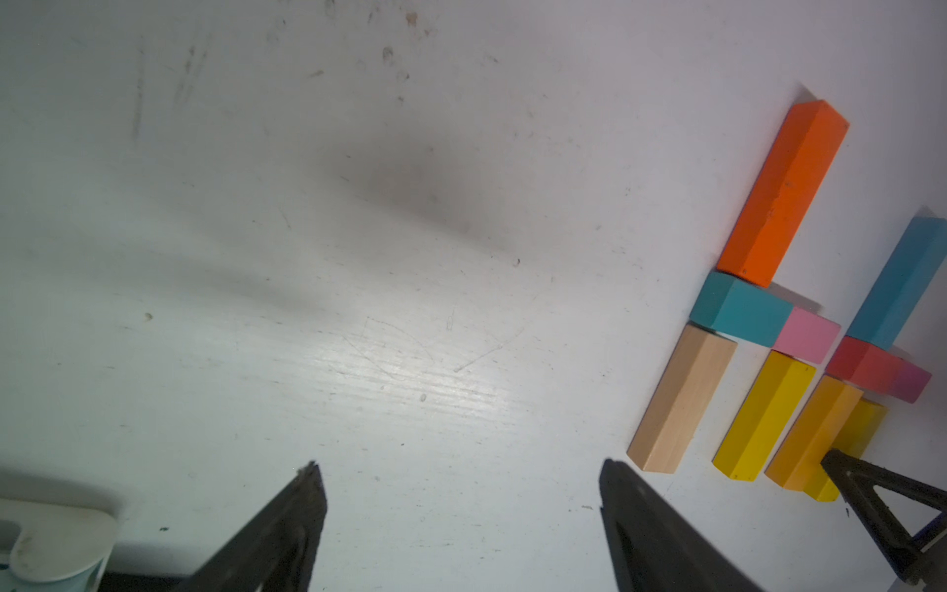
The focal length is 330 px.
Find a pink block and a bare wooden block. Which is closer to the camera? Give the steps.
Pink block: at (807, 338), depth: about 21.4 cm
Bare wooden block: at (702, 354), depth: about 19.0 cm
Comparison: 19.0 < 21.4
Closer: bare wooden block
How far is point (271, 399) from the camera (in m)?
0.14
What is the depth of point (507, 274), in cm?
15.5
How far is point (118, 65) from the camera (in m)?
0.10
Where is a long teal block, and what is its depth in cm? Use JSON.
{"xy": [735, 309], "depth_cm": 18.5}
